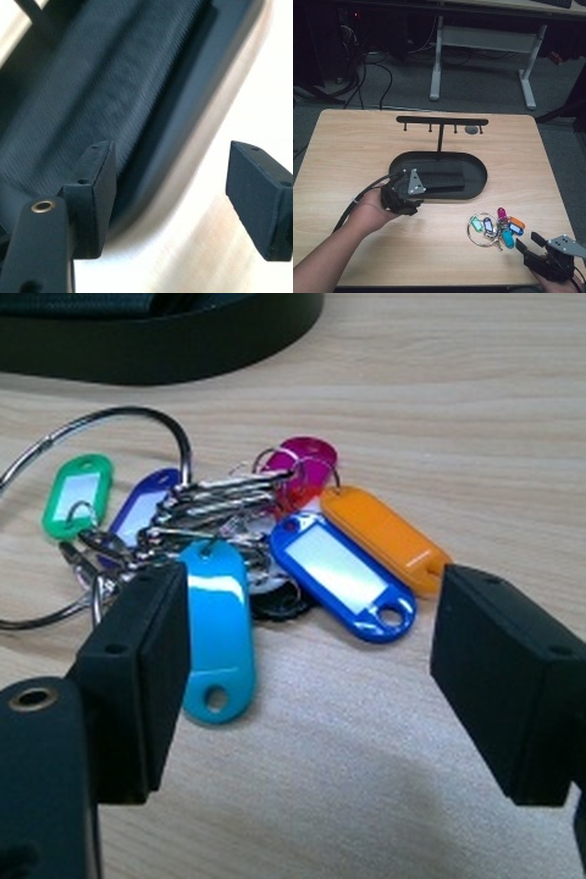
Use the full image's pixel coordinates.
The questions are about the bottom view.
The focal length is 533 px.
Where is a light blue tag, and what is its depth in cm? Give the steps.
Position in the image: (218, 624)
Edge pixels: (214, 542), (221, 723)
Apparent size = √((221 - 214)² + (723 - 542)²) = 181 px
Physical size ≈ 4.7 cm
Distance from the camera = focal length · physical size / apparent size = 533 · 4.7 / 181 = 13.8 cm
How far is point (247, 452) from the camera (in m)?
0.205
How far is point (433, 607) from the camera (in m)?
0.149
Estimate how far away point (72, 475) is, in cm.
20.4
